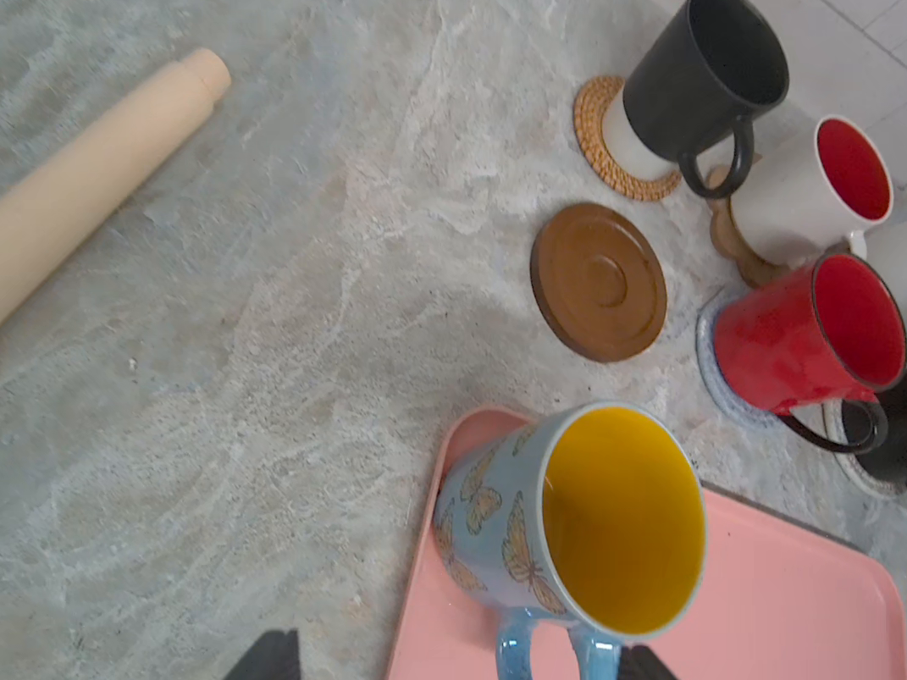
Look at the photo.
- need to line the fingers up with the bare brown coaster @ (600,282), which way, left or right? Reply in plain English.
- To reach the bare brown coaster @ (600,282), the hand has to go right.
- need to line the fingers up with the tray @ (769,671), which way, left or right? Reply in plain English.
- To reach the tray @ (769,671), the hand has to go right.
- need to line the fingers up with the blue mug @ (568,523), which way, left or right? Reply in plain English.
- To reach the blue mug @ (568,523), the hand has to go right.
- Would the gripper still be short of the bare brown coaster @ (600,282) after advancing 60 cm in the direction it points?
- no
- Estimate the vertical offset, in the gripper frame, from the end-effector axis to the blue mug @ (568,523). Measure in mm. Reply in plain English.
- The TCP, moving up or down in the end effector's frame to center on the blue mug @ (568,523), needs to go 144 mm down.
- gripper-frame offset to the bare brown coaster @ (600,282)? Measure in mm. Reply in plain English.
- In the end effector's own frame, reaching the bare brown coaster @ (600,282) takes a move of 108 mm to the right, 66 mm down and 317 mm forward.
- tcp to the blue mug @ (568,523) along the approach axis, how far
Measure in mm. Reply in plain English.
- The forward offset of the blue mug @ (568,523) from the gripper's fingertips along the gripper's pointing direction is 177 mm.
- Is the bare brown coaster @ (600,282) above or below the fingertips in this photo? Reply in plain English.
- In the photo, the bare brown coaster @ (600,282) is above the fingertips.
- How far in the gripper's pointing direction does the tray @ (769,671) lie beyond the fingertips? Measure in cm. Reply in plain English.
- Along where the gripper points, the separation between its tips and the tray @ (769,671) is 17.9 cm.
